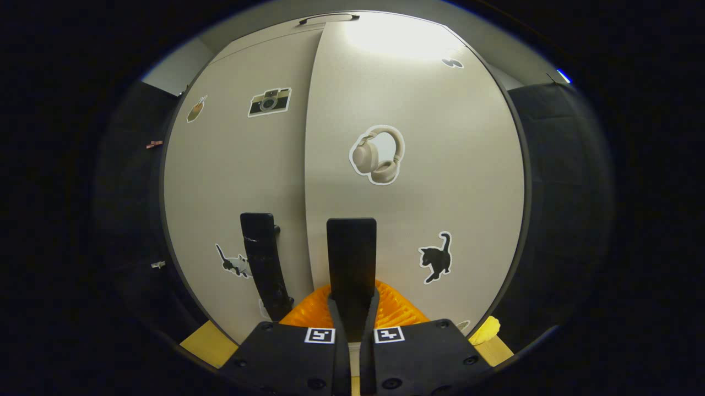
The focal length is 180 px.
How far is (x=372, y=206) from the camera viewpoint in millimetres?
134

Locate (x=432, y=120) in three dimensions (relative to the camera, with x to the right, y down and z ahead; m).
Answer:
(0.070, -0.083, 0.129)

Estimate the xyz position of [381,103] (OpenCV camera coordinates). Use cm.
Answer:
(2.4, -9.7, 12.8)

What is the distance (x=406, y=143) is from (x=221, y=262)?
10.31 inches

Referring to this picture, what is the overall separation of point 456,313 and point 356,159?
22.1 centimetres

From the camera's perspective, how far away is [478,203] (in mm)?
133

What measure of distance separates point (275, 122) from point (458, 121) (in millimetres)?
181

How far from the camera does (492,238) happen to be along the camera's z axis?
0.135 meters

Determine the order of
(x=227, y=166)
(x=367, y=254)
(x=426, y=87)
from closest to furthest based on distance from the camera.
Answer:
(x=367, y=254)
(x=426, y=87)
(x=227, y=166)

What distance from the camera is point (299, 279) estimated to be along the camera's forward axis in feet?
0.523

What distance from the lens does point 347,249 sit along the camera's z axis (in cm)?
10.2

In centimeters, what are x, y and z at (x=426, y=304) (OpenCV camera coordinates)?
(7.4, 12.0, 14.2)

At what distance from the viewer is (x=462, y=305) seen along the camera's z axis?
141 mm

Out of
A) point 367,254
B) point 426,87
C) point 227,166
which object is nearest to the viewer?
point 367,254

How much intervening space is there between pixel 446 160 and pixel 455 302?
0.169m

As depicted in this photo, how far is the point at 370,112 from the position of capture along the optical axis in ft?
0.425

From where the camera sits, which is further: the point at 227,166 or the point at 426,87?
the point at 227,166

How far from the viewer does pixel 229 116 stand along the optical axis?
0.494ft

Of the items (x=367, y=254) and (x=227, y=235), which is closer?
(x=367, y=254)

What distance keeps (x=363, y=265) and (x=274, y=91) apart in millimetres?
216

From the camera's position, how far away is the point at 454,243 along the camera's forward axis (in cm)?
13.7

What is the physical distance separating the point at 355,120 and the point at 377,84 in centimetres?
5.0

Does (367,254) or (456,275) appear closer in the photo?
(367,254)
